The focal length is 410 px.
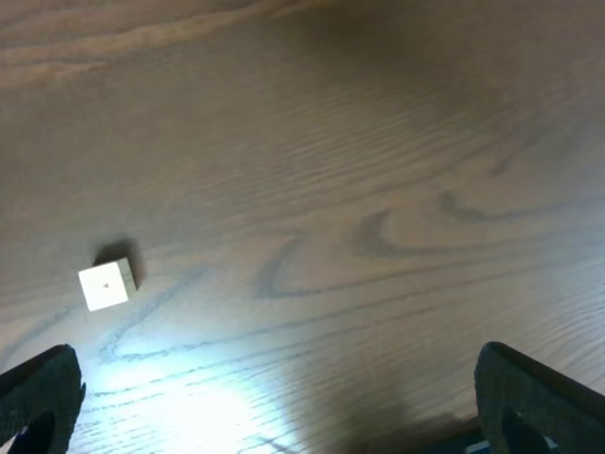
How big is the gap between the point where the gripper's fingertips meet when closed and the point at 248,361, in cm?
26.0

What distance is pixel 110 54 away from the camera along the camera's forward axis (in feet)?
1.03

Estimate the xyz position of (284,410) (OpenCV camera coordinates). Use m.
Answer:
(-0.016, 0.155, 0.346)

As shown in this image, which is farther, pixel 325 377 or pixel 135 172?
pixel 325 377

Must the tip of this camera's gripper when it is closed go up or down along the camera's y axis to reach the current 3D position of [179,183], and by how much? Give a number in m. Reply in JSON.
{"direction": "up", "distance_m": 0.070}

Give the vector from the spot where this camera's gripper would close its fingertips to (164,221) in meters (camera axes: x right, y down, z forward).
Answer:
(-0.105, -0.039, 0.231)

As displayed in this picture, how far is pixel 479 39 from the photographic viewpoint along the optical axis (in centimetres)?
35.8

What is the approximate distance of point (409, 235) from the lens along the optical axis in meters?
0.36

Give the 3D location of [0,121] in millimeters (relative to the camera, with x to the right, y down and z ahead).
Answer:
(-239, -83, 304)

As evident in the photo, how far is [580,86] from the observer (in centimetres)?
37.3

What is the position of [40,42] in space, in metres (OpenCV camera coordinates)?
(-0.207, -0.146, 0.306)

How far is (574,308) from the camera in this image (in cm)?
38.0

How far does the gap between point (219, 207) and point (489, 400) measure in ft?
0.88

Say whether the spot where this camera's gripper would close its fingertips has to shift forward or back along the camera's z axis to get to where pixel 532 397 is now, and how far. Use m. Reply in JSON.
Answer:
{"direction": "back", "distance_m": 0.019}

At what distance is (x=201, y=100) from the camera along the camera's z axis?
0.33 metres

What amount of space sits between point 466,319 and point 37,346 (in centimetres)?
36.1

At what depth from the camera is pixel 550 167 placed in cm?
37.2

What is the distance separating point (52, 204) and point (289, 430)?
271mm

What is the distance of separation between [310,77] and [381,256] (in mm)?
161

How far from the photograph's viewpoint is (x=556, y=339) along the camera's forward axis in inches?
14.92

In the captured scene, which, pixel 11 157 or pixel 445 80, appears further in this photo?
pixel 445 80

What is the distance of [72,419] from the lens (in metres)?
0.09

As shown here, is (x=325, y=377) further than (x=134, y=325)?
Yes

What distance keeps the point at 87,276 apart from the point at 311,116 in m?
0.21

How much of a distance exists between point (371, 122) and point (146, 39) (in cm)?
19.5
